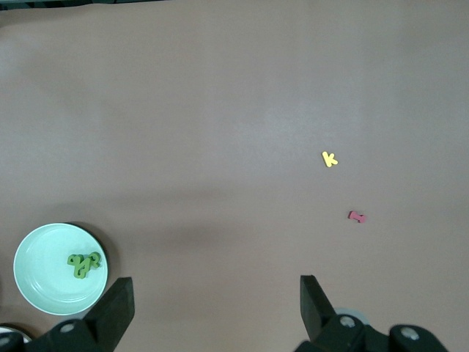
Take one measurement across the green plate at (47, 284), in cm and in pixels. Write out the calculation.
Real size ≈ 19.7 cm
Edge pixels: (60, 223), (60, 314)
Size in pixels = 314 − 223 = 91 px
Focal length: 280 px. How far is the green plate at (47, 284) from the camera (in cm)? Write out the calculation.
Distance from the camera = focal length × real size ÷ size in pixels = 280 × 19.7 ÷ 91 = 60.6 cm
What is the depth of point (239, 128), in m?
0.592
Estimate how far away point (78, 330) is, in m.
0.102
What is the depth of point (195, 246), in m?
0.612
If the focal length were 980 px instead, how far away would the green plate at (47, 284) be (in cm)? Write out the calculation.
Distance from the camera = focal length × real size ÷ size in pixels = 980 × 19.7 ÷ 91 = 212.2 cm
